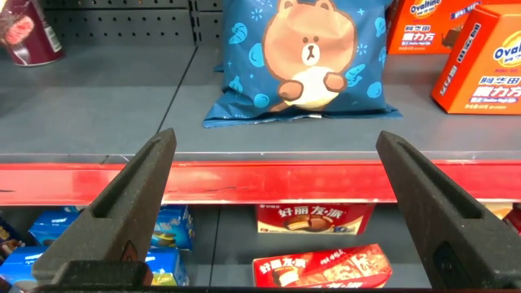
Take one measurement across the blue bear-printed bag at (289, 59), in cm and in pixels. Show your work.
Physical span ≈ 15.6 cm
Edges: (223, 63), (386, 54)
Span in the image = √((386 - 223)² + (63 - 54)²) = 163 px
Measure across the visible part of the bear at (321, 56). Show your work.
Physical span ≈ 8.1 cm
Edges: (264, 56), (354, 56)
Span in the image = 354 - 264 = 90 px
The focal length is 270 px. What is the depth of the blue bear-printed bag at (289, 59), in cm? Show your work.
Distance from the camera = focal length · physical span / span in the image = 270 · 15.6 / 163 = 25.8 cm
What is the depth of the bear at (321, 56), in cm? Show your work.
Distance from the camera = focal length · physical span / span in the image = 270 · 8.1 / 90 = 24.3 cm
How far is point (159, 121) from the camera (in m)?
0.285
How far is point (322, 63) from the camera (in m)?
0.239
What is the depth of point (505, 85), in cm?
25.6
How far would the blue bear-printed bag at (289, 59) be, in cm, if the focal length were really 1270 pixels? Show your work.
Distance from the camera = focal length · physical span / span in the image = 1270 · 15.6 / 163 = 121.5 cm
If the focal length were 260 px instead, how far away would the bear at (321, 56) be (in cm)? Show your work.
Distance from the camera = focal length · physical span / span in the image = 260 · 8.1 / 90 = 23.4 cm
